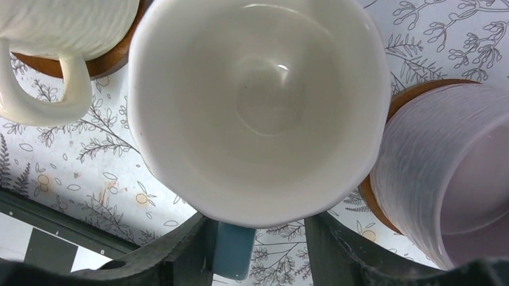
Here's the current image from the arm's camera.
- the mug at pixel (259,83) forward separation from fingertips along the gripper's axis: 36 mm
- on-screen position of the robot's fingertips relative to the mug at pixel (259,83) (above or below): below
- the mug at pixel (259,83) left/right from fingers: 1 mm to the left
